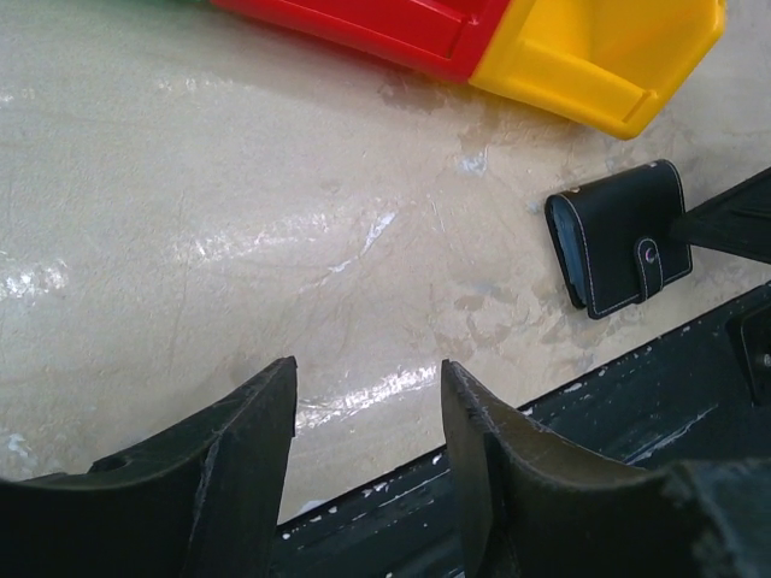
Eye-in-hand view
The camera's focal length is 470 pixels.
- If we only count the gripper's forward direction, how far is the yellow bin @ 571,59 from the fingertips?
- 16.3 centimeters.
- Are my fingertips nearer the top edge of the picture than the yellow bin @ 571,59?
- No.
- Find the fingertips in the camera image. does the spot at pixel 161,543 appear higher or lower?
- Lower.
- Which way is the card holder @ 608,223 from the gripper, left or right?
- Right.
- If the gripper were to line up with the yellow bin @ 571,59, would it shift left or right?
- Right.
